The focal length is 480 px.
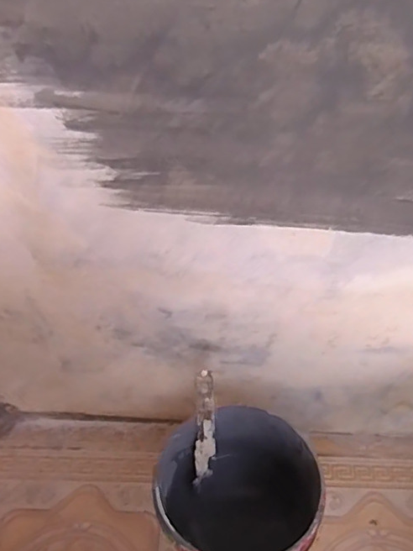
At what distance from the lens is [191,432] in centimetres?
52.7

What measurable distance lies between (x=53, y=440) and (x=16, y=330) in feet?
0.767

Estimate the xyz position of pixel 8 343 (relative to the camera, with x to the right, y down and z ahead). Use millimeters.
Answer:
(-231, 84, 588)

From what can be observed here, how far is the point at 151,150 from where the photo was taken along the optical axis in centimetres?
37.8

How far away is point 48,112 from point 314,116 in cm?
18.3

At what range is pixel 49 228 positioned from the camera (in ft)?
1.456

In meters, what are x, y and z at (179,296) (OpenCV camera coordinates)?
(-0.026, 0.025, 0.492)

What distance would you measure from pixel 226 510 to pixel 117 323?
375mm

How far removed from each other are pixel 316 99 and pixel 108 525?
1.900 ft

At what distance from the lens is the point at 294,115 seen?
34.0 cm

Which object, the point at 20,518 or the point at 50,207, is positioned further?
the point at 20,518

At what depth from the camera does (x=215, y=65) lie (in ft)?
1.058

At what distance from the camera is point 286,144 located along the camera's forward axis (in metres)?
0.355

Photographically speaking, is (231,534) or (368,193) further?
(231,534)

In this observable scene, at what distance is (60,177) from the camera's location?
0.405 meters

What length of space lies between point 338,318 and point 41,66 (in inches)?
13.15

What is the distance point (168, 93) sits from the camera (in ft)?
1.125

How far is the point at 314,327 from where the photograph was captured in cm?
50.9

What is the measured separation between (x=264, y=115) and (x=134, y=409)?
496mm

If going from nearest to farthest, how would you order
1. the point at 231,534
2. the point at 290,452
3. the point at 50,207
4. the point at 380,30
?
the point at 380,30, the point at 50,207, the point at 290,452, the point at 231,534

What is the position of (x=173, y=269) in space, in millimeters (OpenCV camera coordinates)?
(-29, -3, 461)

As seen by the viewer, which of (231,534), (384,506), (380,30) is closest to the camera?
(380,30)

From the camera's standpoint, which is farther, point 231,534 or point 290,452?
point 231,534
